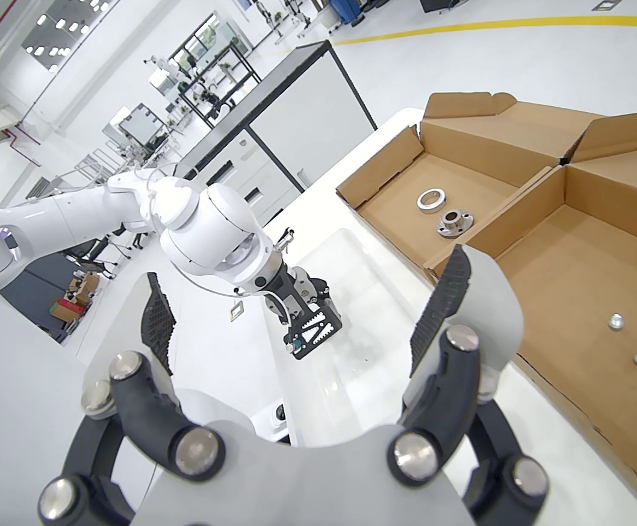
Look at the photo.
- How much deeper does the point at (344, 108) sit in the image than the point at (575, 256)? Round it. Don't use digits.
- sixty-five centimetres
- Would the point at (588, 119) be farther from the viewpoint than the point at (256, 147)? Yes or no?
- no
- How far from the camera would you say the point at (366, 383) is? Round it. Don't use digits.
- forty-one centimetres
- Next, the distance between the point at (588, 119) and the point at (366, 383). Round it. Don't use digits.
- sixty-two centimetres
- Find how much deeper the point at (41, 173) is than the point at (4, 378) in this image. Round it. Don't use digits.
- four hundred fifty-six centimetres
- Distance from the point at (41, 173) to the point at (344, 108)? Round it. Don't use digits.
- six hundred forty-eight centimetres
